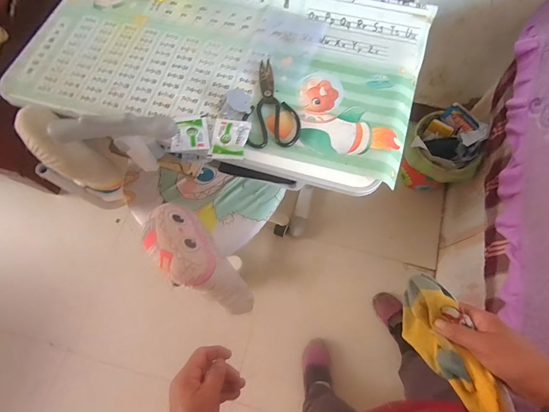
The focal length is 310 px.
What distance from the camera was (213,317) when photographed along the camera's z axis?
1134 mm

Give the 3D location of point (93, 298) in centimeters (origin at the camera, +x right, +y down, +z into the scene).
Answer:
(-67.0, 34.4, 114.5)

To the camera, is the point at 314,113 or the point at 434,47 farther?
the point at 434,47

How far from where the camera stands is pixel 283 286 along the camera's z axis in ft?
3.740

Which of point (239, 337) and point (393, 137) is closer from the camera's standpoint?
point (393, 137)

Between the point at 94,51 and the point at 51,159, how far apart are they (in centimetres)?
28.6

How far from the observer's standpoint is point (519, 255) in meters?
0.628

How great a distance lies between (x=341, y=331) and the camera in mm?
1086

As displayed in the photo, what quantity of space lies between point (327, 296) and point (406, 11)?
887 millimetres

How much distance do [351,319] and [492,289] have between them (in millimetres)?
507

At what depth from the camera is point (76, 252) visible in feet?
3.849

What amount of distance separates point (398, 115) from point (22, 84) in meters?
0.763

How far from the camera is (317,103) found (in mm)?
609

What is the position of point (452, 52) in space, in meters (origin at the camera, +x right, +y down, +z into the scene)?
(0.613, -0.530, 1.066)

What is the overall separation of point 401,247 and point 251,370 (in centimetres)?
72.8

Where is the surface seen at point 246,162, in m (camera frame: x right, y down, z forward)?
(-0.051, -0.078, 0.559)

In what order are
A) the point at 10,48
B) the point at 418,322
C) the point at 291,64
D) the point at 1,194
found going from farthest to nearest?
the point at 1,194 > the point at 10,48 > the point at 291,64 > the point at 418,322

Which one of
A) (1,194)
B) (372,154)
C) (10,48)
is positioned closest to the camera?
(372,154)

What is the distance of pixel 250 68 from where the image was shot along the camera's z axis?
0.640m

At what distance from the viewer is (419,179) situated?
1.203 meters

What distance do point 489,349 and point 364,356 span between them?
31.92 inches

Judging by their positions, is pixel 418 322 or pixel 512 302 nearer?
pixel 418 322

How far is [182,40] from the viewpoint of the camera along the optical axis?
0.678 meters
